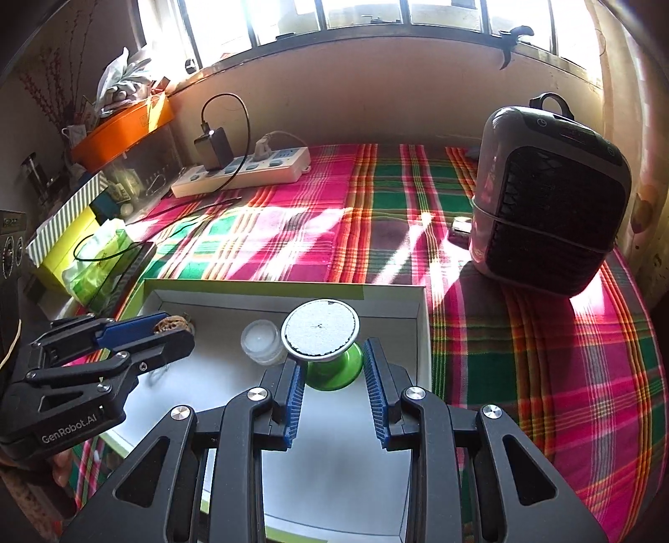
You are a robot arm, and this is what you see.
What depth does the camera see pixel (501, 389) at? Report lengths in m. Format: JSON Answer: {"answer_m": 0.125}
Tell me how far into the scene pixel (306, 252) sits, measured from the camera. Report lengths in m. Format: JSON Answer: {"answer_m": 0.231}
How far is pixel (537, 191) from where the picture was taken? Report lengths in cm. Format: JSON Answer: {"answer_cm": 10.7}
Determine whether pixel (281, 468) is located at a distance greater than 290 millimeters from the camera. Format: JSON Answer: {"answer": false}
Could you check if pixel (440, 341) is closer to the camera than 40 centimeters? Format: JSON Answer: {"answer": true}
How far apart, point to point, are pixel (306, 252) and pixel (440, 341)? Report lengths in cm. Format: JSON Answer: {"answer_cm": 13.7}
